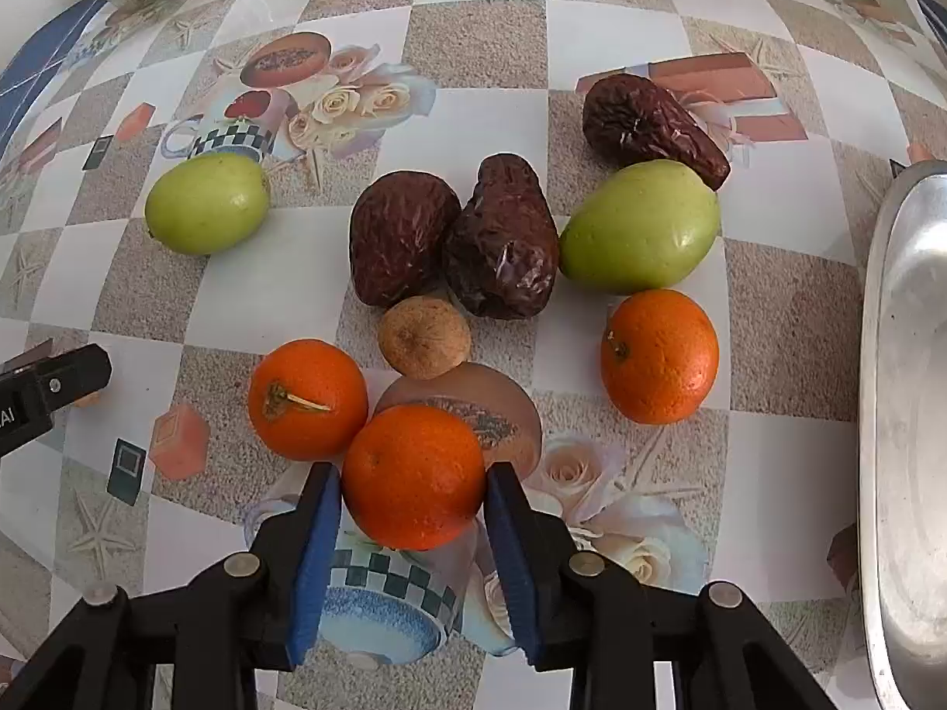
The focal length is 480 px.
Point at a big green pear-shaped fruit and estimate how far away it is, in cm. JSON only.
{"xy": [648, 225], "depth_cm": 11.5}
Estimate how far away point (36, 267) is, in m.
0.225
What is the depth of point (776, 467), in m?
0.116
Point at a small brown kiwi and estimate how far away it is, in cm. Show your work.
Pixel: (424, 333)
Edge pixels: (385, 357), (461, 315)
Apparent size = √((461 − 385)² + (357 − 315)²) = 87 px
True size ≈ 2.5 cm
Depth = focal length × true size / apparent size = 480 × 2.5 / 87 = 13.8 cm
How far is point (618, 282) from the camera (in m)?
0.124
